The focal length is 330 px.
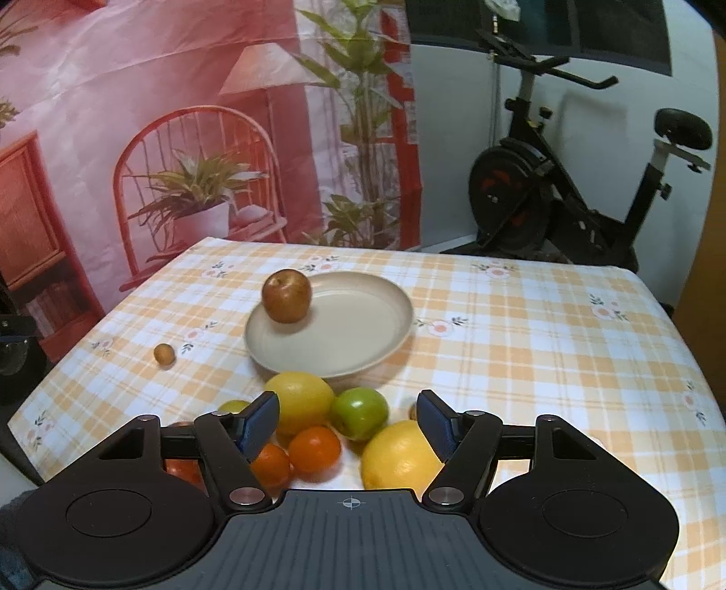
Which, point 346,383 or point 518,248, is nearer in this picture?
point 346,383

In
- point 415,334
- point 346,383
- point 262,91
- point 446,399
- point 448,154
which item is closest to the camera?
point 446,399

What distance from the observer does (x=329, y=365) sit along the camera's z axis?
35.5cm

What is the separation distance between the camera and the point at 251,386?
13.62 inches

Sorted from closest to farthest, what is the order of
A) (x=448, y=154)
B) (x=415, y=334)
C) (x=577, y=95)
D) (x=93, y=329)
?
(x=415, y=334)
(x=93, y=329)
(x=577, y=95)
(x=448, y=154)

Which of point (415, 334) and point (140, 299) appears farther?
point (140, 299)

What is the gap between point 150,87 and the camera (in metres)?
0.508

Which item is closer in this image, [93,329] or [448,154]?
[93,329]

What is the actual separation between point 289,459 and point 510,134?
1.393 metres

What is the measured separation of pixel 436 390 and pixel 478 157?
136.2cm

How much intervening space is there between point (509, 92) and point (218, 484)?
6.018ft

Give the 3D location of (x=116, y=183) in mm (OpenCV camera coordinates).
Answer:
(-502, -291, 570)

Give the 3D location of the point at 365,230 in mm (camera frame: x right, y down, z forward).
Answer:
(59, -272, 1041)

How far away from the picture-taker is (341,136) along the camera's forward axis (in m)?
0.845

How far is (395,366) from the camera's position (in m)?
0.347

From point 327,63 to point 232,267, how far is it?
60.8cm

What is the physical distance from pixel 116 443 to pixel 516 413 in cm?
30.3

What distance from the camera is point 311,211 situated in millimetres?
913

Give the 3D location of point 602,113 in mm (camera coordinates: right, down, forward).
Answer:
(1004, -799, 857)

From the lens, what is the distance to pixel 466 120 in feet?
4.356

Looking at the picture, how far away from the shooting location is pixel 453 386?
31.4 cm

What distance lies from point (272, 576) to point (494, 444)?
63 mm

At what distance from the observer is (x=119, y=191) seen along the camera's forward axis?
58.2 centimetres
